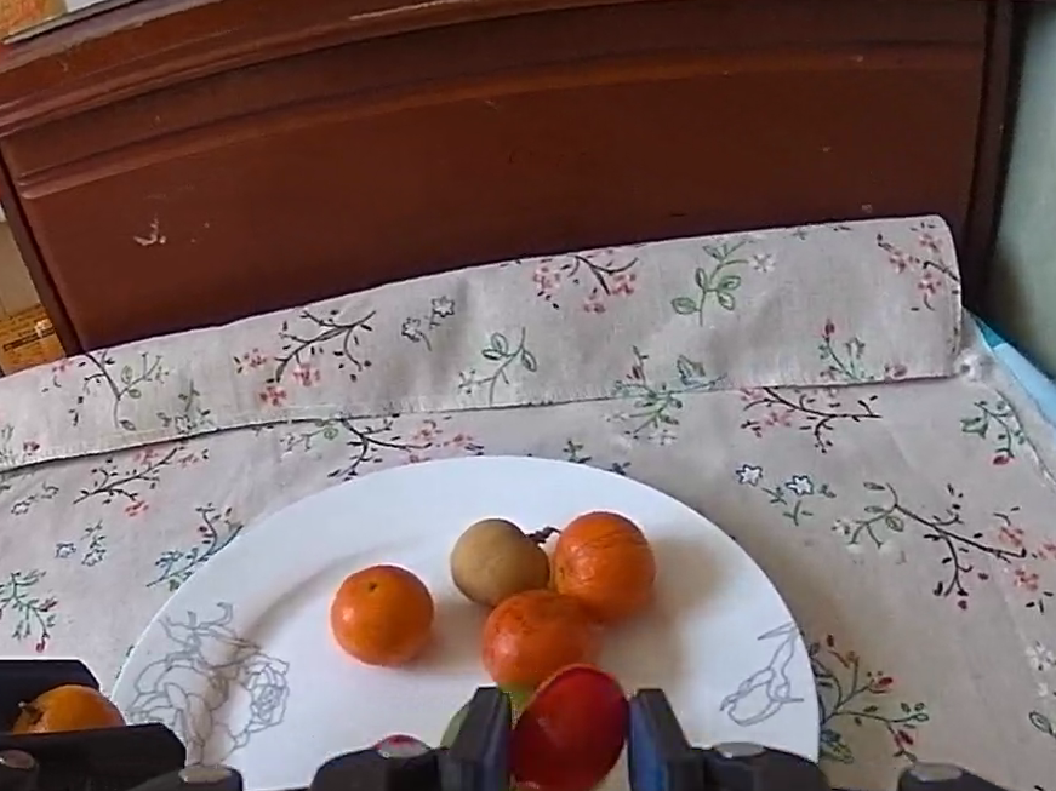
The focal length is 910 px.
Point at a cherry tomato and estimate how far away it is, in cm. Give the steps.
Position in the image: (571, 733)
Endpoints: (529, 706), (612, 768)
Span in pixels = sqrt((612 - 529)^2 + (768 - 706)^2) = 104 px
Real span: about 1.6 cm
Depth = focal length * real span / span in pixels = 910 * 1.6 / 104 = 14.0 cm
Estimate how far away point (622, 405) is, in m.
0.36
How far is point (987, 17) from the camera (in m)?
0.32
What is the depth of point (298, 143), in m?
0.34
